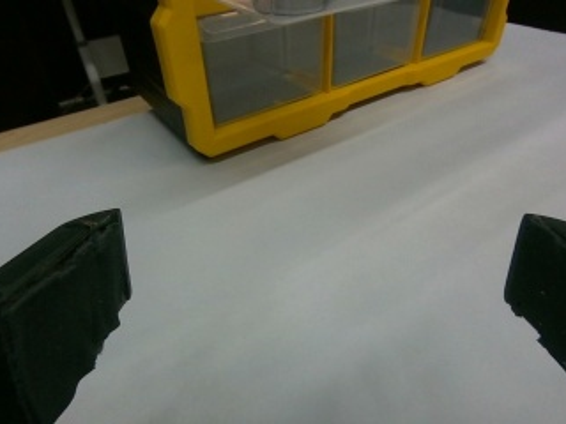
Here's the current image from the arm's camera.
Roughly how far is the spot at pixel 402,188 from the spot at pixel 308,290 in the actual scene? 11.7 centimeters
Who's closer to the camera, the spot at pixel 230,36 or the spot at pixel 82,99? the spot at pixel 230,36
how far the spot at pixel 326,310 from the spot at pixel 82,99 174.3 centimeters
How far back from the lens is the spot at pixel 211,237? 24.5 centimeters
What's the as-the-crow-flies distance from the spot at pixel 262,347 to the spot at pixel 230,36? 20.1 centimeters
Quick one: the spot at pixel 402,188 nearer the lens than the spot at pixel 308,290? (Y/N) N
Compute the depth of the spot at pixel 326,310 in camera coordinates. 19.9 centimeters
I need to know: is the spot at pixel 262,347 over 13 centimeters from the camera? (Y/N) Y
